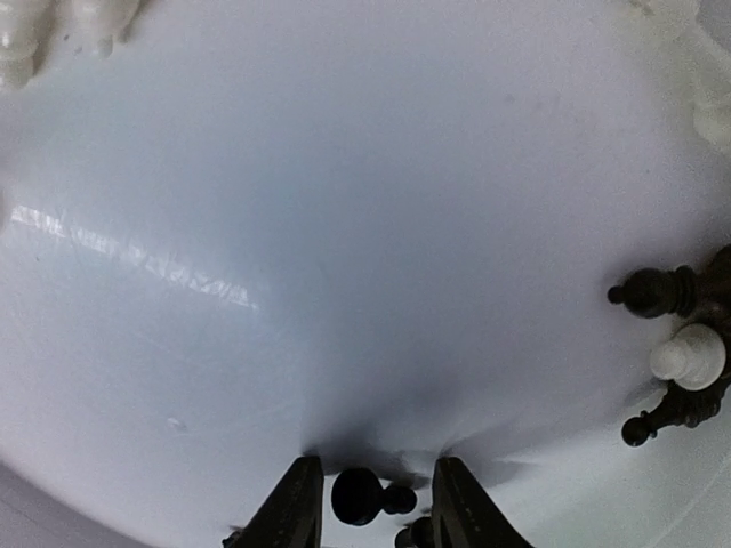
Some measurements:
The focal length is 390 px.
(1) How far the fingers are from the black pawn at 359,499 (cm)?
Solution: 1.0
